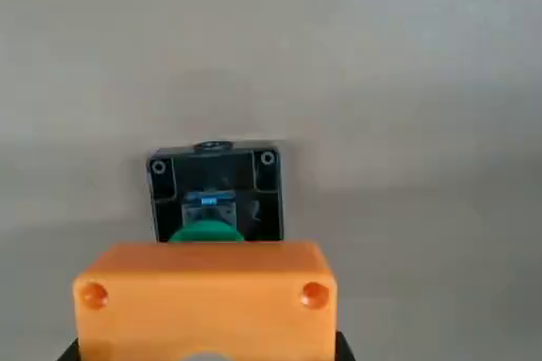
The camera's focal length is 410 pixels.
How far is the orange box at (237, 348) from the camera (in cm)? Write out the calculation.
Physical size ≈ 7.5 cm
Edges: (80, 348), (333, 348)
Size in pixels = 333 − 80 = 253 px
Depth = focal length × physical size / size in pixels = 410 × 7.5 / 253 = 12.2 cm
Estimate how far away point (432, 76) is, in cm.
23.7
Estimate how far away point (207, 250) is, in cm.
14.1
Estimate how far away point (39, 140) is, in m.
0.240
